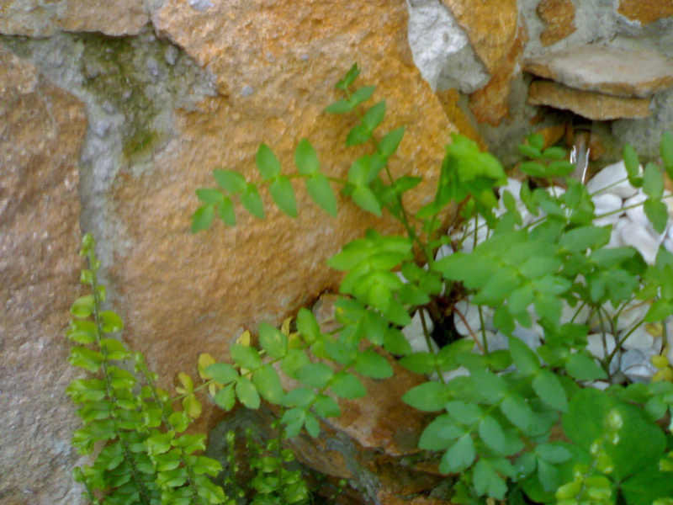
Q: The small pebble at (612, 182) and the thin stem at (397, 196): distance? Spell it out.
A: two hundred ninety-four millimetres
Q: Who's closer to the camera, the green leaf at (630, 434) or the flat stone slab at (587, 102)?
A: the green leaf
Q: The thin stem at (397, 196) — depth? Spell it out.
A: eight hundred seventy-two millimetres
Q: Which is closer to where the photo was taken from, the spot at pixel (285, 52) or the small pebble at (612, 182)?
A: the spot at pixel (285, 52)
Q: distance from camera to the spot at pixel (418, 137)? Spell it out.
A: nine hundred twenty-two millimetres
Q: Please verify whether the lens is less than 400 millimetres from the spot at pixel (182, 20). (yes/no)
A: no
